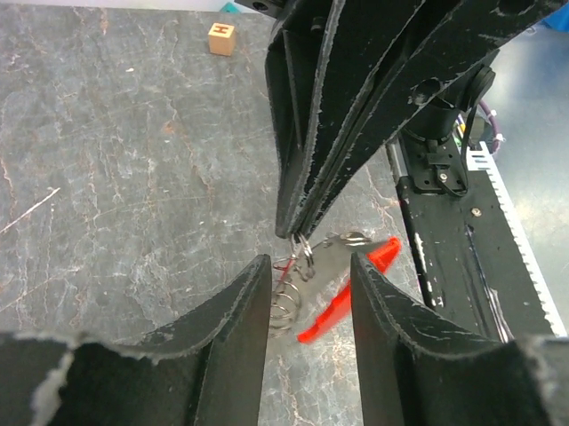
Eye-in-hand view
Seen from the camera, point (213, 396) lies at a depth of 6.1 centimeters.
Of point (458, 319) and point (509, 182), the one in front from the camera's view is point (458, 319).
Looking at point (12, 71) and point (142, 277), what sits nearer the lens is point (142, 277).
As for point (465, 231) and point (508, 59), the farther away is point (508, 59).
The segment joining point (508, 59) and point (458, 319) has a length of 45.8 centimeters.
